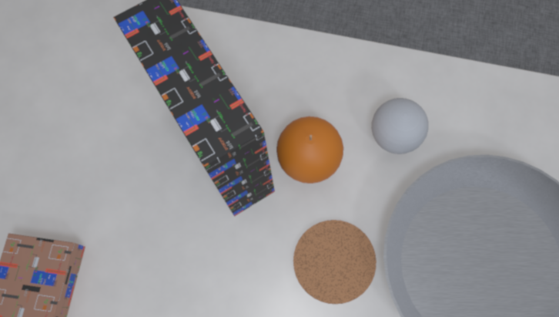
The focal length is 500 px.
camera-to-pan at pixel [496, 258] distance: 0.569 m.
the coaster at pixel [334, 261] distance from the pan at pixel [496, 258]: 0.187 m.
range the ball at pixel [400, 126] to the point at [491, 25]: 1.275 m.
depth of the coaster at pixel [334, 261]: 0.575 m.
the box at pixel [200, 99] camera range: 0.425 m.
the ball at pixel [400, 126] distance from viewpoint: 0.560 m.
